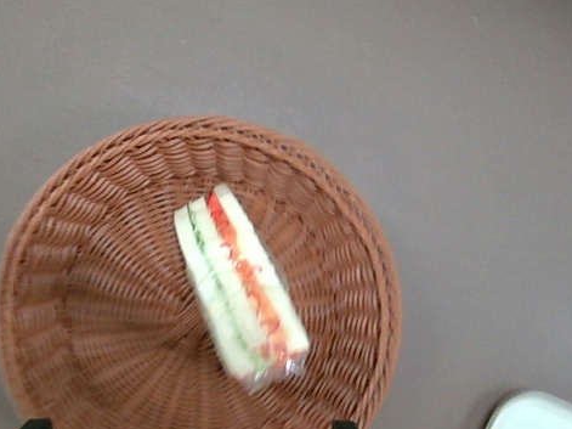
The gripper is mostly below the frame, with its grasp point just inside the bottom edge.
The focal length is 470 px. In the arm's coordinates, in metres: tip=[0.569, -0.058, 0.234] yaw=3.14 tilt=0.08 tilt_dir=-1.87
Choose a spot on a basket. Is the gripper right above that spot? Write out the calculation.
Basket: at (107, 353)
Going straight down, the gripper lands at: (207, 320)
Gap right in the picture ≈ -0.081 m
Gap up in the picture ≈ -0.026 m
Picture right, in the arm's axes = (cos(yaw), sin(yaw)) = (cos(3.14), sin(3.14)) = (-1.000, 0.002)
Picture up, in the arm's axes = (-sin(yaw), cos(yaw)) = (-0.002, -1.000)
Move = gap right · picture right + gap up · picture up = -0.081 · (-1.000, 0.002) + (-0.026) · (-0.002, -1.000) = (0.081, 0.026) m
Target = tip + move = (0.569, -0.058) + (0.081, 0.026) = (0.650, -0.032) m
Distance to move = √(0.081² + 0.026²) = 0.085 m
Lined up (within 0.02 m)? 0.085 ≥ 0.02, so no
